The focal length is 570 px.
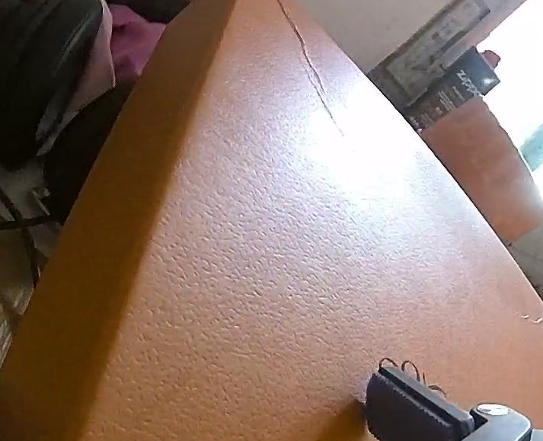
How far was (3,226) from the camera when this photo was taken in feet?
0.753

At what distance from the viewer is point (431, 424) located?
4.25 inches

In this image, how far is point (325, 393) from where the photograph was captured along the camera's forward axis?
0.129m

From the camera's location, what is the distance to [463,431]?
3.98 inches

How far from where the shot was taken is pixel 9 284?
0.219 m

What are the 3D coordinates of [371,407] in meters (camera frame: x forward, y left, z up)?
(0.131, -0.025, -0.045)

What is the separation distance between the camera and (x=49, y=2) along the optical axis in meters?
0.226

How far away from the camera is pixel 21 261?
0.764 feet

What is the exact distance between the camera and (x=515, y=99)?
62.1cm

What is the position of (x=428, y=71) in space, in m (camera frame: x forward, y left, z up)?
(0.546, -0.161, 0.148)

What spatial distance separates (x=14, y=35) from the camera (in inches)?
8.35

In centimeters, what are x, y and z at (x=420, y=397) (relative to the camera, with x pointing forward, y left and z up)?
(11.6, -3.3, -3.8)
